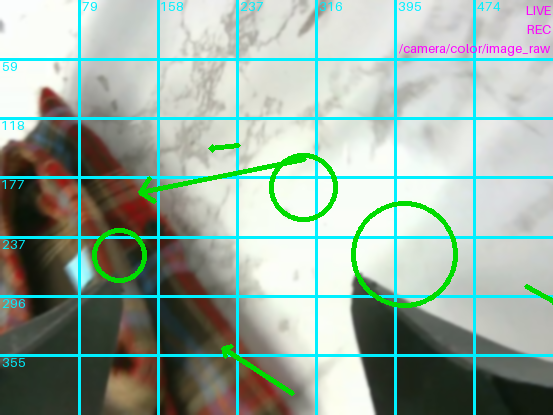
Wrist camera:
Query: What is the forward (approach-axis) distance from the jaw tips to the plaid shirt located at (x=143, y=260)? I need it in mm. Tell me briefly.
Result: Roughly 62mm.
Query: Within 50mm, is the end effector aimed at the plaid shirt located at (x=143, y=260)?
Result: no
